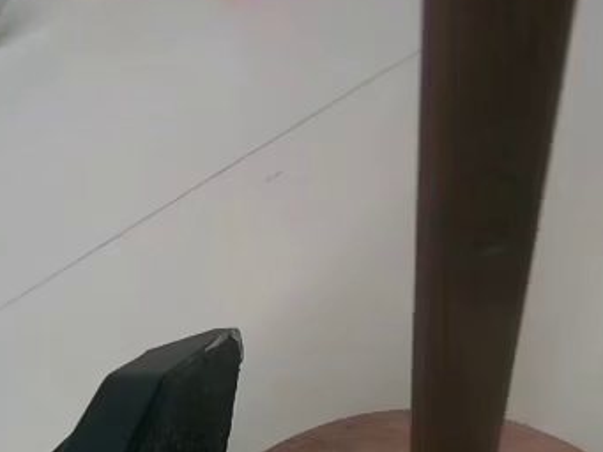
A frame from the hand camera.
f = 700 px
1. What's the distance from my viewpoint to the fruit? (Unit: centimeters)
I can't spot any fruit.
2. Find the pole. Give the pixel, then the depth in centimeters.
(481, 269), 6.4 cm
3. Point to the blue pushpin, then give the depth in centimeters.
There isn't a blue pushpin in this view.
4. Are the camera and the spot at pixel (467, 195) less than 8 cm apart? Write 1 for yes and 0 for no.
1
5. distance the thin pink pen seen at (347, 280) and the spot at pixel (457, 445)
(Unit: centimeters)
I don't see a thin pink pen.
